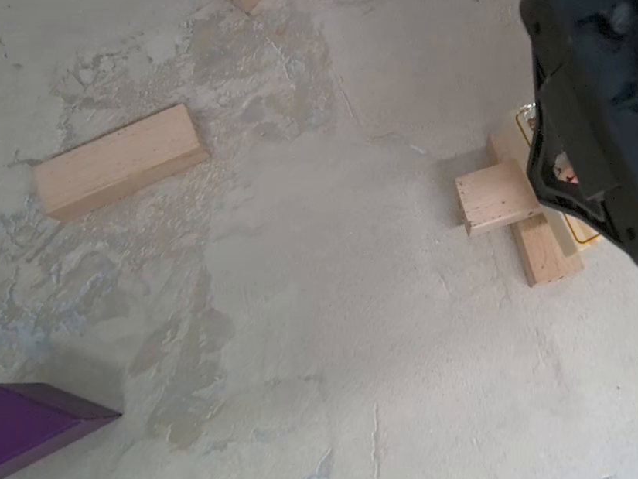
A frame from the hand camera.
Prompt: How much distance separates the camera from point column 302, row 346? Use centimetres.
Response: 25.8 centimetres

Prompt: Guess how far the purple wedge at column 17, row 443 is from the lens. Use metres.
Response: 0.244 metres

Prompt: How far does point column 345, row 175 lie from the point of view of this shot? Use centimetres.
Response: 27.4 centimetres

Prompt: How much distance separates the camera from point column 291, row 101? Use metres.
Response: 0.290 metres

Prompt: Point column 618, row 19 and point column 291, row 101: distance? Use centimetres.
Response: 21.1 centimetres

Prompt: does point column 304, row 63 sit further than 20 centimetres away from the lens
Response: Yes

